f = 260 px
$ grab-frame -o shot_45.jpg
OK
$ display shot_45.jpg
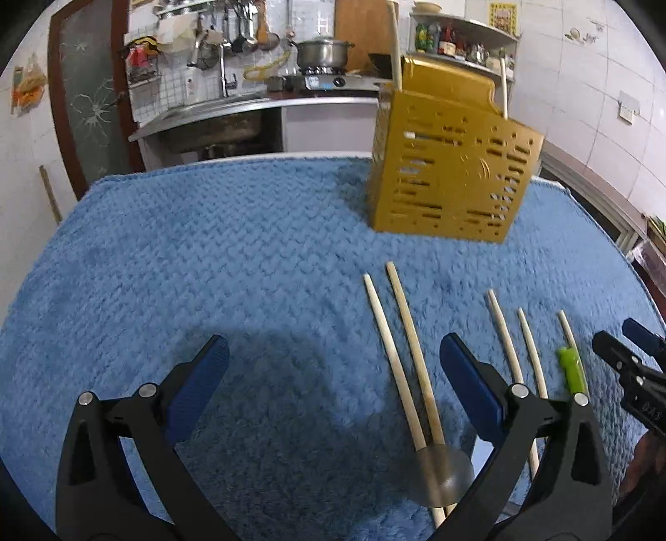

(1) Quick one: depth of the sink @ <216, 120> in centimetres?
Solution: 81.9 cm
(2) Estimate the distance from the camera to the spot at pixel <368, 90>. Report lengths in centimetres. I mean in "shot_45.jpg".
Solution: 95.4 cm
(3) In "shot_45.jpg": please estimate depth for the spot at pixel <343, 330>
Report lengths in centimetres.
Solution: 16.1 cm
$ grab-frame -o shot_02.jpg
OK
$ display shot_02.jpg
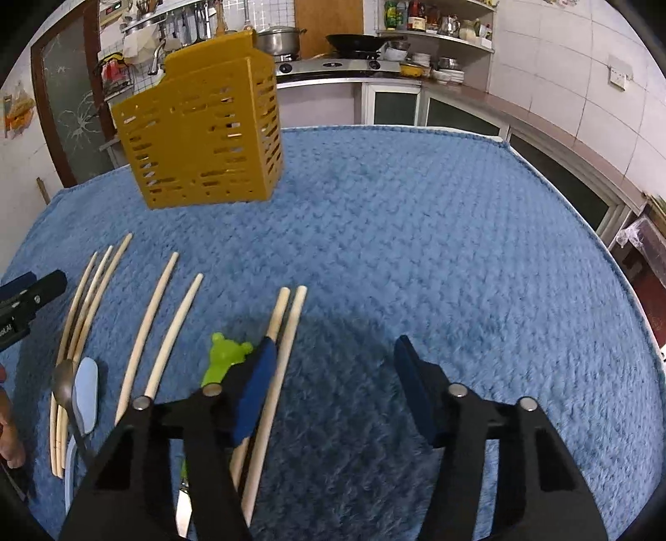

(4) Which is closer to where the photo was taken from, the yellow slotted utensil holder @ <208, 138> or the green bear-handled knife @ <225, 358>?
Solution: the green bear-handled knife
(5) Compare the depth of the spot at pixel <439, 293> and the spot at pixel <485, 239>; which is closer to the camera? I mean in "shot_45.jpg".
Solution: the spot at pixel <439, 293>
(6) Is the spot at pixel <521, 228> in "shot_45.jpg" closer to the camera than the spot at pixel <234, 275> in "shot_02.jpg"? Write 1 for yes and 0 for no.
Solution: 0
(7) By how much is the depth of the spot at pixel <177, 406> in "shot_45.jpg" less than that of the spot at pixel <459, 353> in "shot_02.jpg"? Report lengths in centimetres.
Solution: 6.5 cm
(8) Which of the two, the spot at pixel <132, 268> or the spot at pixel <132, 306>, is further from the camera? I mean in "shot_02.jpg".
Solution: the spot at pixel <132, 268>
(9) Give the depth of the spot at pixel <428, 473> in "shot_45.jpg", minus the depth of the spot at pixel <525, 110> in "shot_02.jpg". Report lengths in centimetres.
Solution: -74.5 cm
